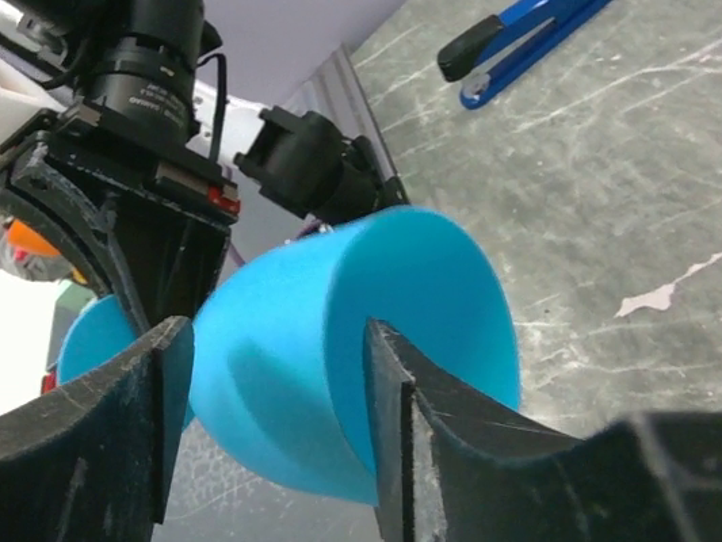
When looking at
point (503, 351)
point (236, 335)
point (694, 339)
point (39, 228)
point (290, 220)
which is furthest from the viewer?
point (290, 220)

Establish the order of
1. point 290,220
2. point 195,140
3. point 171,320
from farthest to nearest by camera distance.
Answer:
point 290,220, point 195,140, point 171,320

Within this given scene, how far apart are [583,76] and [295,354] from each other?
1.477 feet

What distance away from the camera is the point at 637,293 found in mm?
402

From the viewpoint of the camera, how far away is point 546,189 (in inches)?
18.87

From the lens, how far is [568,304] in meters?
0.43

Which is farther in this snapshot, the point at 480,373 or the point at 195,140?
the point at 195,140

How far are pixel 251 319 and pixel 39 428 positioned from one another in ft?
0.29

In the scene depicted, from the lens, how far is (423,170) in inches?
22.99

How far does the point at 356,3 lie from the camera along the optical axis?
73.8 cm

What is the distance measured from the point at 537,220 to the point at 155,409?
16.27 inches

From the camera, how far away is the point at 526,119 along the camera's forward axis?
0.52m

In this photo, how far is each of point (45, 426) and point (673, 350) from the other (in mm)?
378

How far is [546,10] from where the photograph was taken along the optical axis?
509mm

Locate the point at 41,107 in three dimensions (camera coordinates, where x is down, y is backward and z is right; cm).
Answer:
(-6.6, -22.2, -12.9)

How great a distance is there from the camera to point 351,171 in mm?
568

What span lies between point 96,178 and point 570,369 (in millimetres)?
323

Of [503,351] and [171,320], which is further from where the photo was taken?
[503,351]

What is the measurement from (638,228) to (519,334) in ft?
0.35

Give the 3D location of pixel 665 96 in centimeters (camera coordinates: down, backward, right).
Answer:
(-12.7, -44.4, 22.0)

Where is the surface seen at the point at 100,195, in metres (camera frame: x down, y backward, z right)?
(-0.032, -0.240, -0.111)

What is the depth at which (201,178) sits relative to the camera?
0.27 m

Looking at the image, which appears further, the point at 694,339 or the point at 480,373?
the point at 694,339
